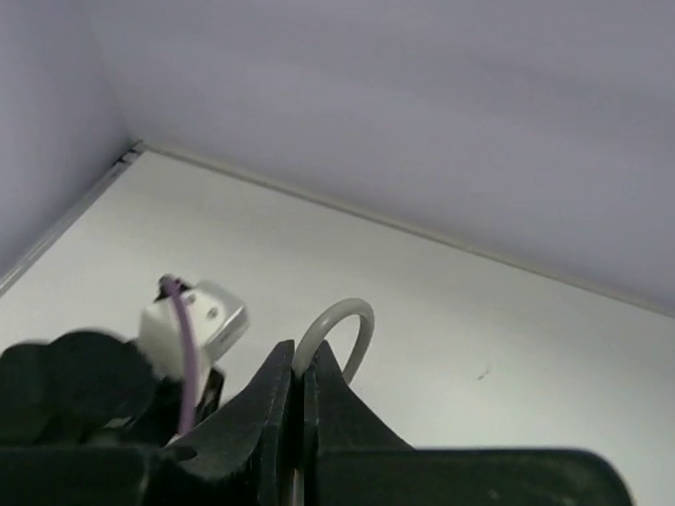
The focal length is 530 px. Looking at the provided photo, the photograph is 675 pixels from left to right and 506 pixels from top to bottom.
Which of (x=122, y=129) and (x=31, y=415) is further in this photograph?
(x=122, y=129)

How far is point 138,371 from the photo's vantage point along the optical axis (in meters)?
0.271

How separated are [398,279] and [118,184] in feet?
1.599

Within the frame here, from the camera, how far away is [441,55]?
1.986 feet

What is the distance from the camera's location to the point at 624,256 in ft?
2.277

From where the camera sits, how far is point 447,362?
66.5cm

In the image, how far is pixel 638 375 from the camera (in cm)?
65.7

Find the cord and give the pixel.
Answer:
(328, 316)

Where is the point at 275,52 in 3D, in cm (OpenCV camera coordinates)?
(-8.1, -25.7, 69.4)

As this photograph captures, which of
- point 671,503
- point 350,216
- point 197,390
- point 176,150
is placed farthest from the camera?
point 176,150

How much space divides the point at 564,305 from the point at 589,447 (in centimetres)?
19.8

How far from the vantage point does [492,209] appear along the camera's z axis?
73.1 centimetres

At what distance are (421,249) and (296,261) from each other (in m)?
0.184

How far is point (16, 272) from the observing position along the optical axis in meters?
0.746

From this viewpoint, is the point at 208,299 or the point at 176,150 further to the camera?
the point at 176,150

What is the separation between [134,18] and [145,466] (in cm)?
84.3

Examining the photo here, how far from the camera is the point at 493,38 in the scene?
56.8cm

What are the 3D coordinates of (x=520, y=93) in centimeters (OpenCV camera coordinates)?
(20.2, -17.6, 59.8)
